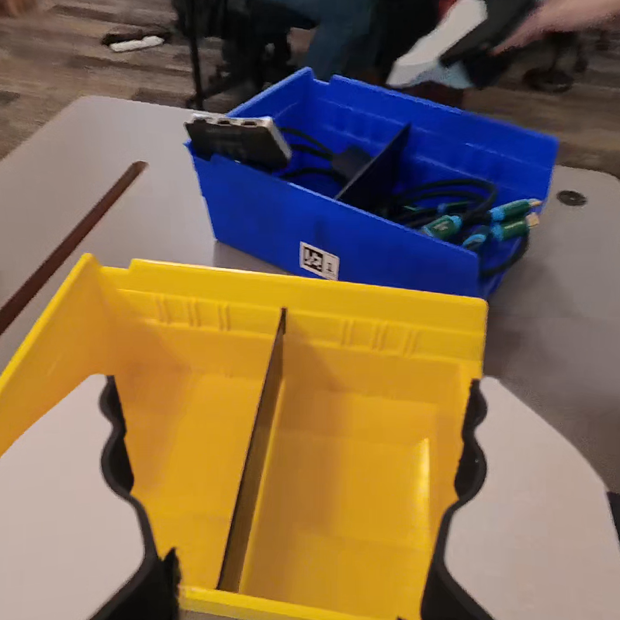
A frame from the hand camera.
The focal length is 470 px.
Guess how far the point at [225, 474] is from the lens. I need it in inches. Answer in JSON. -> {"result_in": 12.8}
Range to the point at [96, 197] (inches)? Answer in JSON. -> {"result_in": 22.8}
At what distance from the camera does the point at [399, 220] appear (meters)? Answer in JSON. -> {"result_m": 0.551}
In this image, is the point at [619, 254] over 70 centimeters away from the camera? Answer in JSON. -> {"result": false}
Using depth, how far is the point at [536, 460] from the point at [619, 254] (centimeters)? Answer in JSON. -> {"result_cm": 54.6}
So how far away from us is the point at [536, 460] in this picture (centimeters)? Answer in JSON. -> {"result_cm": 9.0}
